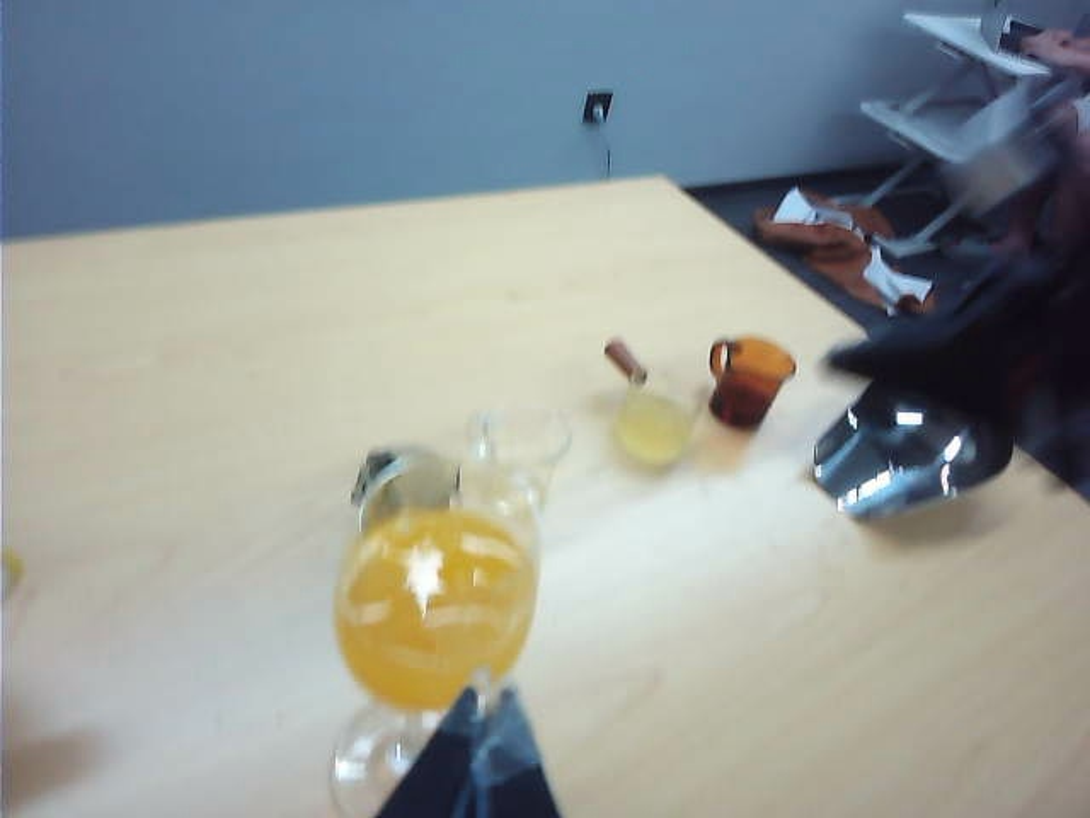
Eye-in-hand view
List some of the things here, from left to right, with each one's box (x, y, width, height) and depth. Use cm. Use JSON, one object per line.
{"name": "glass with yellow liquid", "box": [332, 452, 206, 364], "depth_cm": 27.6}
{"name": "clear glass cup", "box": [468, 406, 104, 102], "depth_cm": 59.7}
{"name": "black power outlet", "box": [582, 90, 31, 34], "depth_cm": 238.4}
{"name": "clear glass cup", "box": [613, 370, 89, 99], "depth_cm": 58.6}
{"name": "amber glass mug", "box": [708, 336, 89, 92], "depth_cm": 62.6}
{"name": "brown cloth", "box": [754, 191, 181, 123], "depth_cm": 277.4}

